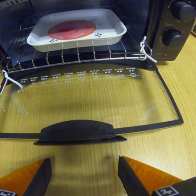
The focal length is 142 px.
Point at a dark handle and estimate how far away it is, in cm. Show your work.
Position in the image: (78, 133)
Edges: (39, 133), (115, 130)
Apparent span = √((115 − 39)² + (133 − 130)²) = 76 px
True span ≈ 9.9 cm
Distance = focal length × true span / apparent span = 142 × 9.9 / 76 = 18.5 cm
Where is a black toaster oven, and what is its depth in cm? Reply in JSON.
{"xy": [176, 24], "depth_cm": 15.0}
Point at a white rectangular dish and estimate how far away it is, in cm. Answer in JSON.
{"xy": [77, 31], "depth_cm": 19.2}
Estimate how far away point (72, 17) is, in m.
0.217
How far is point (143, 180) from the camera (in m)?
0.091
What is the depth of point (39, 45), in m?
0.177
